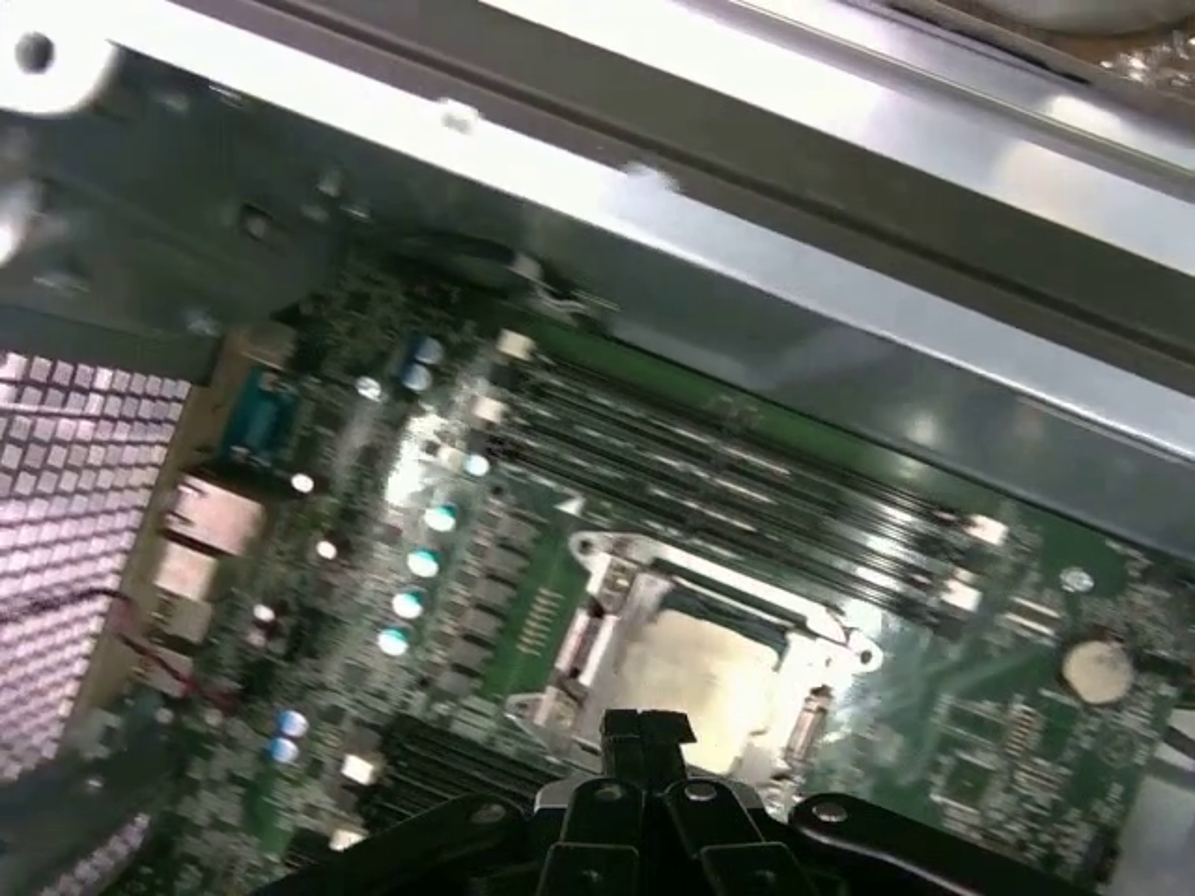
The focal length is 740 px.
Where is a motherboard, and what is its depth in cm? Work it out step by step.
Position in the image: (471, 527)
Endpoints: (157, 575), (1177, 562)
Size in the image = √((1177 - 157)² + (575 - 562)²) = 1020 px
True size ≈ 31.0 cm
Depth = focal length × true size / size in the image = 740 × 31.0 / 1020 = 22.5 cm
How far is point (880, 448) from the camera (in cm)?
22.9
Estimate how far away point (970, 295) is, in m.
0.08
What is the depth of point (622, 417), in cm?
23.4
